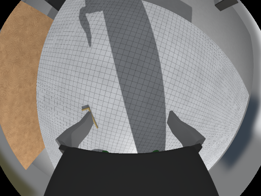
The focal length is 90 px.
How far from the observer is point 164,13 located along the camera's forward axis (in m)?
0.147

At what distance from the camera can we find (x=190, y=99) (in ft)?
0.666

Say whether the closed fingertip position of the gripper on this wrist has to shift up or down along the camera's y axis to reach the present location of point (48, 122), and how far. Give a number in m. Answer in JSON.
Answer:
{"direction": "down", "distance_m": 0.051}

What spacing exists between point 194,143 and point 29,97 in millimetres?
657

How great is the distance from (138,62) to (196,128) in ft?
0.859

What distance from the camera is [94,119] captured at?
20.5 centimetres

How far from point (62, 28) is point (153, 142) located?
398 millimetres

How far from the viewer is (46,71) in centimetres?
16.8

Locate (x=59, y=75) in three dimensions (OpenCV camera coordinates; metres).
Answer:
(-0.179, -0.056, 0.175)

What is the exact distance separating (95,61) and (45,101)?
197 millimetres

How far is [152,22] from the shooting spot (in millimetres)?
155

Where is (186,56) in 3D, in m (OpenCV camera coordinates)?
(0.136, -0.100, 0.176)

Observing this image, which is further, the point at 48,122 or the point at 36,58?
the point at 36,58

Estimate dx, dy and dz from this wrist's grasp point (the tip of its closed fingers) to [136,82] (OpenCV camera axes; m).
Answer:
(0.013, -0.059, 0.071)

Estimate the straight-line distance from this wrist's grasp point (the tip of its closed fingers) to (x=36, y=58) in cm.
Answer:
56.9

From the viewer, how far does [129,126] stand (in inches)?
8.36

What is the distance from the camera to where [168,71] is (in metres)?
0.184

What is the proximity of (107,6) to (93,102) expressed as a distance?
0.240m

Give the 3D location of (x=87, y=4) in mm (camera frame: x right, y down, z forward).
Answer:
(-115, -246, 131)

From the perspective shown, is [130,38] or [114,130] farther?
[114,130]

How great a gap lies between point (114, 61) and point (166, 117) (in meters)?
0.175

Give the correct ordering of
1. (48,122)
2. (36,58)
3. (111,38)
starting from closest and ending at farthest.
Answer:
(111,38)
(48,122)
(36,58)

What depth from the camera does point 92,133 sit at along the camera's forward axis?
0.214 meters

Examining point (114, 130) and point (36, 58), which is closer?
point (114, 130)

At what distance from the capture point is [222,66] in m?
0.182

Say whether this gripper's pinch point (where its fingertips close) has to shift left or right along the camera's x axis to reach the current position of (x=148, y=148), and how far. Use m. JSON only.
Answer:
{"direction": "right", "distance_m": 0.053}

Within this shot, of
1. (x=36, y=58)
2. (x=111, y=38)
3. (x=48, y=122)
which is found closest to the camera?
(x=111, y=38)
